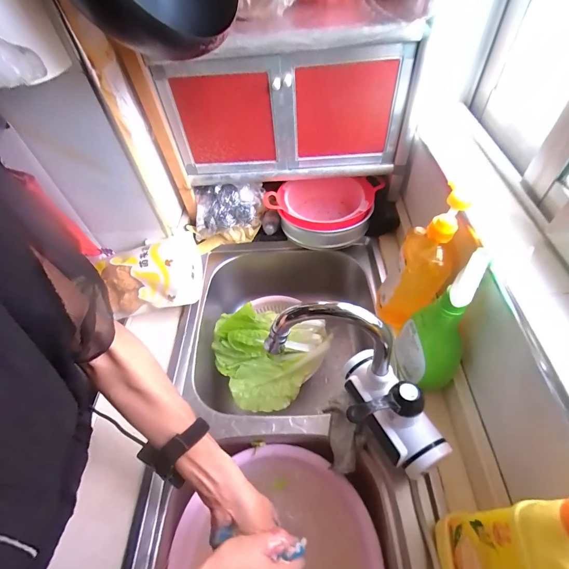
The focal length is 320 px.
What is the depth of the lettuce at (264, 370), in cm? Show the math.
Edges: (211, 345), (330, 345)
Physical size ≈ 24.4 cm
Size in pixels = 330 − 211 = 119 px
Distance = focal length × physical size ÷ size in pixels = 320 × 24.4 ÷ 119 = 65.6 cm
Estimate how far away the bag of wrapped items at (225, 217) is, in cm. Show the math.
Edges: (196, 212), (263, 212)
Physical size ≈ 15.4 cm
Size in pixels = 263 − 196 = 67 px
Distance = focal length × physical size ÷ size in pixels = 320 × 15.4 ÷ 67 = 73.6 cm
